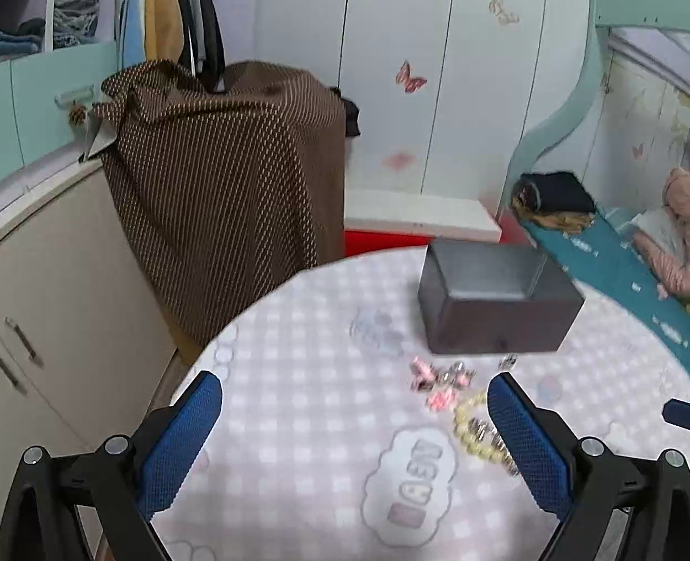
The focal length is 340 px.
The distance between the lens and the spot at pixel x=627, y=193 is 1267 mm.
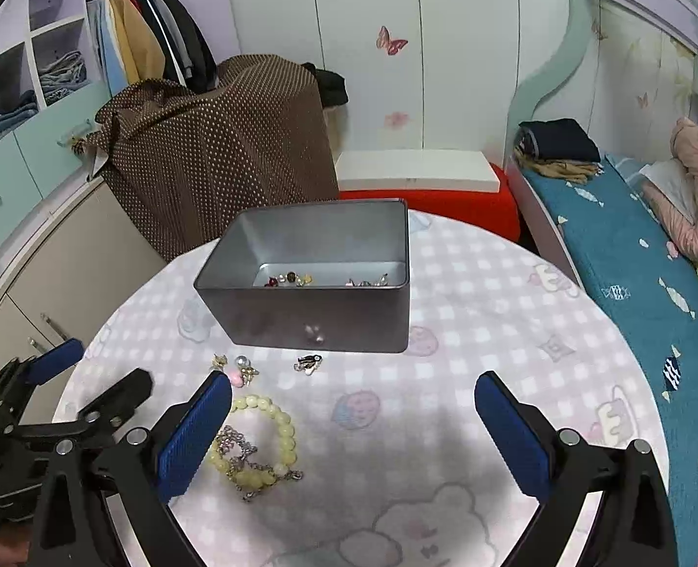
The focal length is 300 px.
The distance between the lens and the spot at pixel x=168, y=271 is 316 mm.
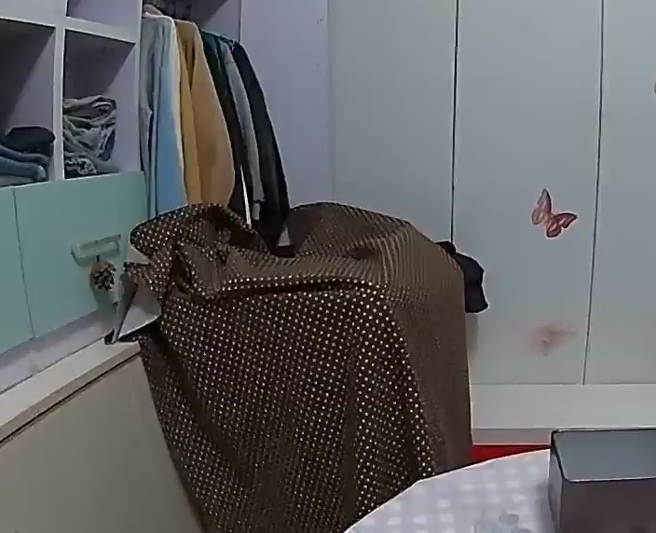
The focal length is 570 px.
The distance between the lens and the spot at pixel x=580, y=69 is 1391 mm.
